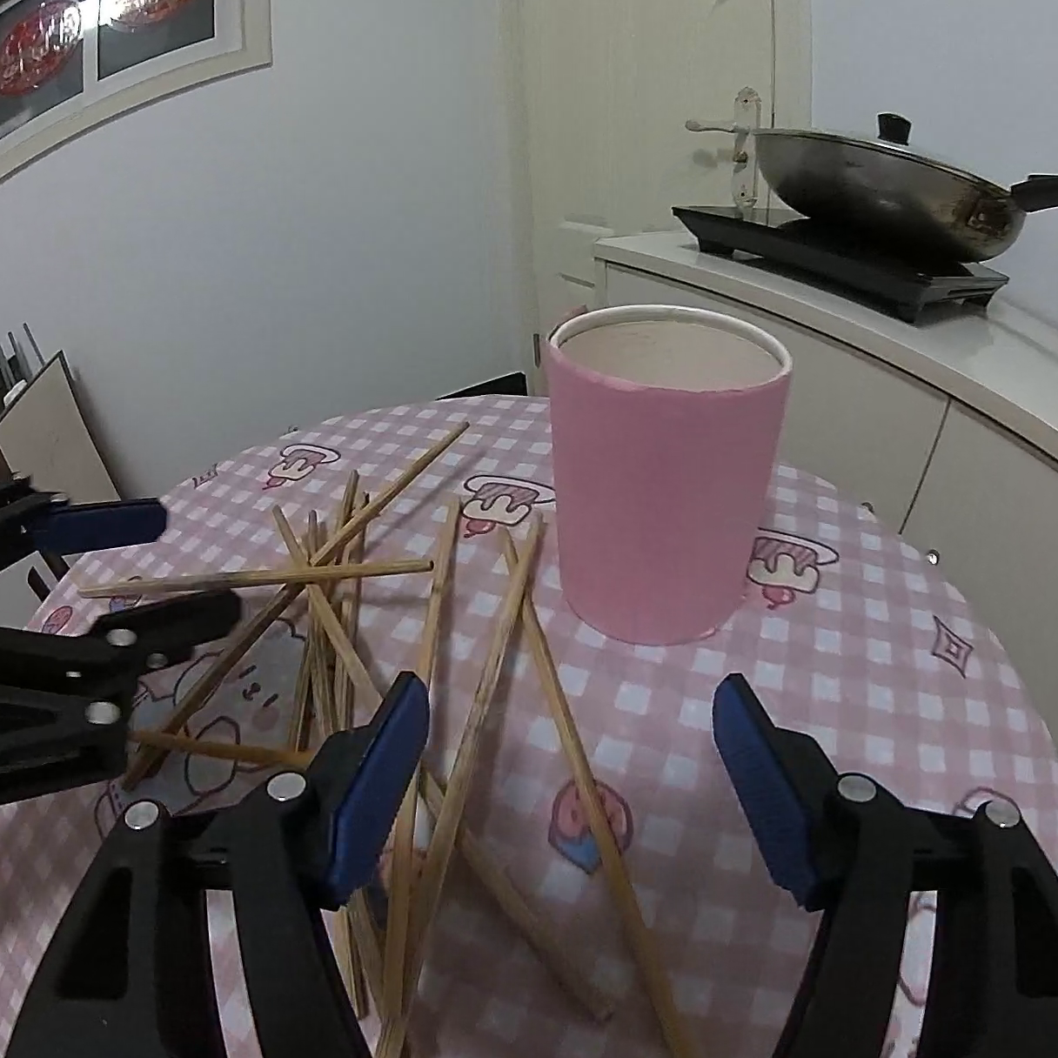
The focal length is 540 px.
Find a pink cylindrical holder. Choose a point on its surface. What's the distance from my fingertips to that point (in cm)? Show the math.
Where the fingertips would meet: pixel (571, 694), depth ≈ 12.9 cm
Pink cylindrical holder: pixel (663, 485), depth ≈ 15.6 cm
Ahead = object depth − fingertip depth = 15.6 − 12.9 = 2.7 cm
Right of the fingertips ≈ 2.7 cm
Down from the fingertips ≈ -5.4 cm
Straight-line distance = √(ahead² + right² + down²) = √(2.7² + 2.7² + (-5.4)²) = 6.6 cm
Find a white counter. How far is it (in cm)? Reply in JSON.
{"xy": [963, 363], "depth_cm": 28.3}
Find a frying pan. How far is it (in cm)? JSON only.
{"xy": [885, 193], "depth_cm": 33.4}
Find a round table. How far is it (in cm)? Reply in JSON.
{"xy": [876, 676], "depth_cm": 18.7}
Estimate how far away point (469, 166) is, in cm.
125.9
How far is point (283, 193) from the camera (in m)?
1.029
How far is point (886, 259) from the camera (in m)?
0.352
